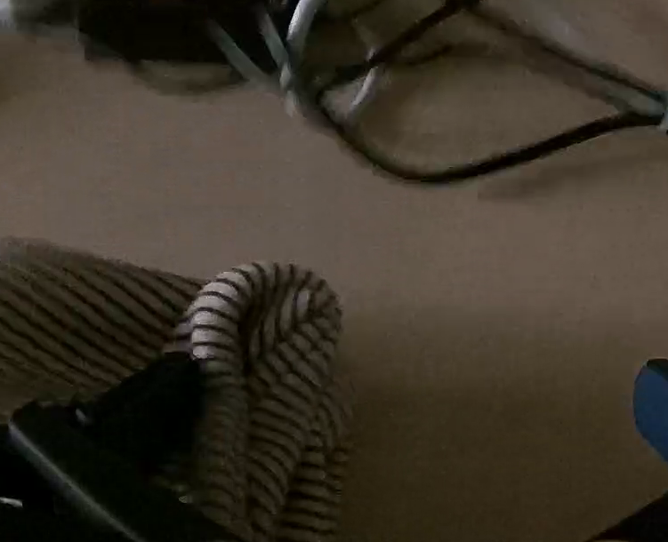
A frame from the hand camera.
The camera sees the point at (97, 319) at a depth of 5 inches.
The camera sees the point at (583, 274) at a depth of 9 inches.
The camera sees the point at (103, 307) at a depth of 5 inches.
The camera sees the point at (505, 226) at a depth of 10 inches.
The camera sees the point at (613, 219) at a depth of 10 inches.
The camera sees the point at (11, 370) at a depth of 5 inches.
